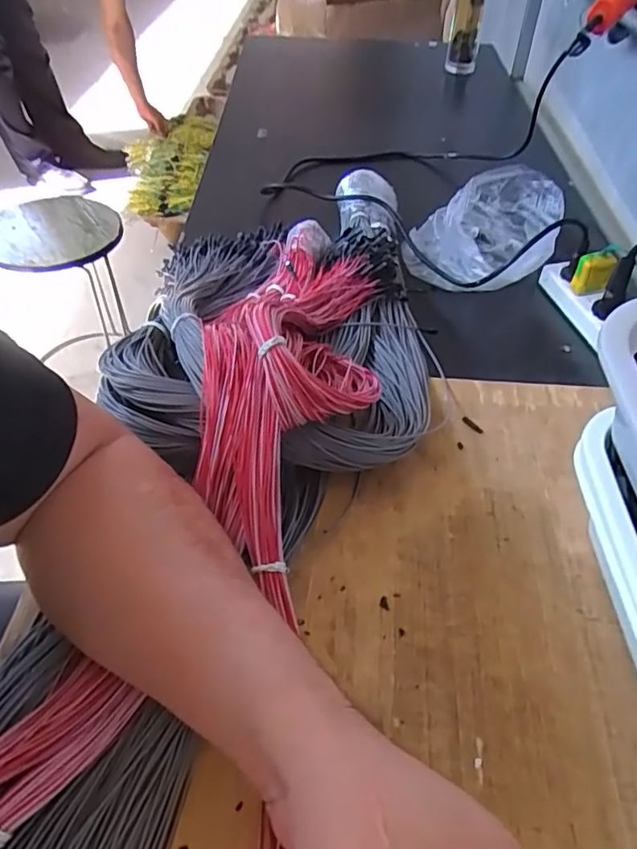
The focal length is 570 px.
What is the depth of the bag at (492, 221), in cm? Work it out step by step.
Edge pixels: (410, 230), (560, 230)
Physical span ≈ 19.2 cm
Span in the image = 560 - 410 = 150 px
Depth = focal length · physical span / span in the image = 570 · 19.2 / 150 = 73.0 cm
